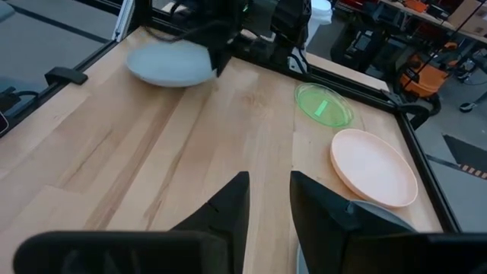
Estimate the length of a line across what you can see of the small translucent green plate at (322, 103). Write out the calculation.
Real size ≈ 15.6 cm
Edge pixels: (295, 91), (353, 120)
Size in pixels = √((353 - 295)² + (120 - 91)²) = 65 px
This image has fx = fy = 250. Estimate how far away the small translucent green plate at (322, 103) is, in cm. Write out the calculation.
Depth = focal length · real size / size in pixels = 250 · 15.6 / 65 = 60.0 cm
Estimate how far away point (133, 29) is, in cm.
58.7
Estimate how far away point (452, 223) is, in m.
0.438
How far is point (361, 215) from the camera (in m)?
0.066
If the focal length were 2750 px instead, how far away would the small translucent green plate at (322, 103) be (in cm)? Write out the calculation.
Depth = focal length · real size / size in pixels = 2750 · 15.6 / 65 = 660.0 cm
